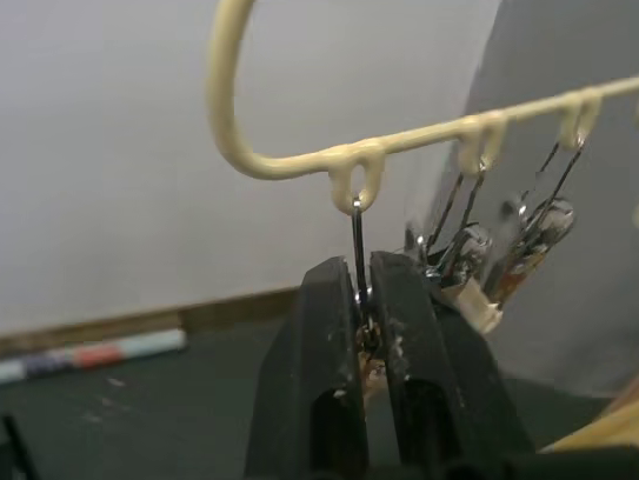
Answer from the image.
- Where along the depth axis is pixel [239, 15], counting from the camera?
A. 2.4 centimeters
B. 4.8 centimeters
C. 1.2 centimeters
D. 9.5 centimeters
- D. 9.5 centimeters
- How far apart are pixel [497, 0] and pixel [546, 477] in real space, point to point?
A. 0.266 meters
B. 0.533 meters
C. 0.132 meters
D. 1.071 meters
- D. 1.071 meters
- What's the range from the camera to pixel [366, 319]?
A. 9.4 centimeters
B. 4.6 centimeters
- A. 9.4 centimeters
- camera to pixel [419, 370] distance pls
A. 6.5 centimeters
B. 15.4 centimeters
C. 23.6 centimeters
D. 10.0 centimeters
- A. 6.5 centimeters
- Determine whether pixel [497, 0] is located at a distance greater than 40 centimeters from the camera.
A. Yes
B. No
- A. Yes
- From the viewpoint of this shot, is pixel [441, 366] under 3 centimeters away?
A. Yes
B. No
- B. No
